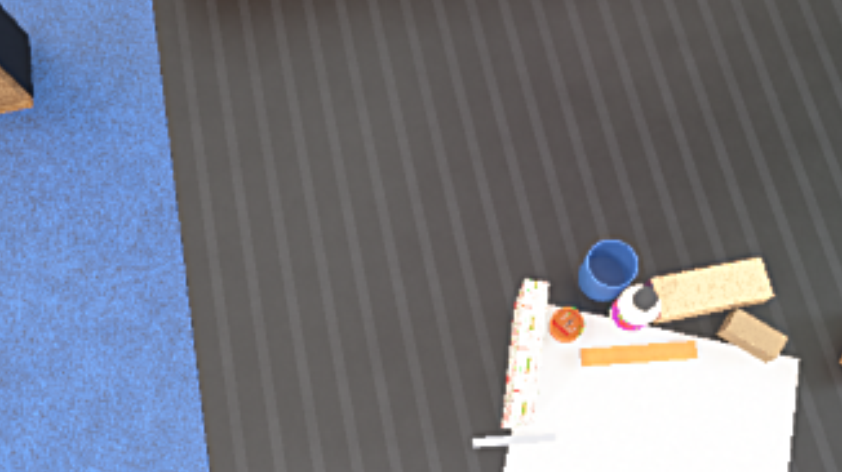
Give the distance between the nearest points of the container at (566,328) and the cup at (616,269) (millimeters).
~32 millimeters
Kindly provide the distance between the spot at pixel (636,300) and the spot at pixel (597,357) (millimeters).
~112 millimeters
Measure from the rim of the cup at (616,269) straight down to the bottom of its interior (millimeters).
~68 millimeters
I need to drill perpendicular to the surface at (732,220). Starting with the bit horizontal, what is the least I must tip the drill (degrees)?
~90 deg
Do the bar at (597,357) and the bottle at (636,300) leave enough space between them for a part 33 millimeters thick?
no
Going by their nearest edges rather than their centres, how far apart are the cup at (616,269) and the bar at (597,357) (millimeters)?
~67 millimeters
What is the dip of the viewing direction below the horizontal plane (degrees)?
~71 deg
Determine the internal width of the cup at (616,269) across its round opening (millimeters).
~63 millimeters
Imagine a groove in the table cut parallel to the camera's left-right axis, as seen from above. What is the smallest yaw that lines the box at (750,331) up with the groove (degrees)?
~34 deg
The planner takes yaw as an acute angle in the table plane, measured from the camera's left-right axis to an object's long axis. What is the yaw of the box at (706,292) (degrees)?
~11 deg
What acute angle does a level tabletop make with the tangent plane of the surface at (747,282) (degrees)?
~0 deg
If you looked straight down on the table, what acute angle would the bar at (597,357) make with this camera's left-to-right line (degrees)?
~4 deg
